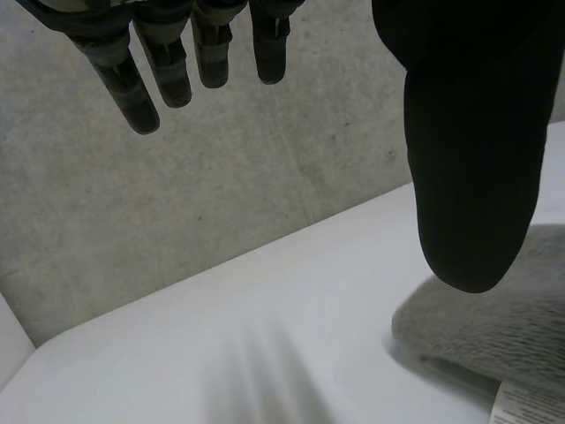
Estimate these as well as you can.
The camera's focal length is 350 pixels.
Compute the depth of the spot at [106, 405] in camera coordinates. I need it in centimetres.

~36.9cm.

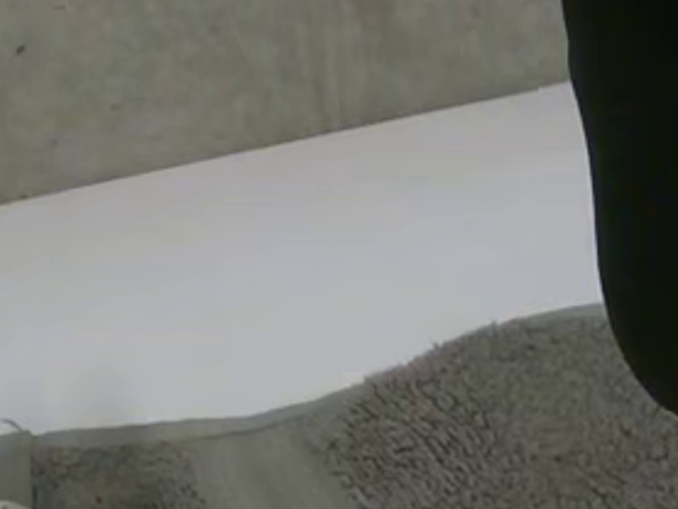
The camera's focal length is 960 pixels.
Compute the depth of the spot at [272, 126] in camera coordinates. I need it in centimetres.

~68.0cm.

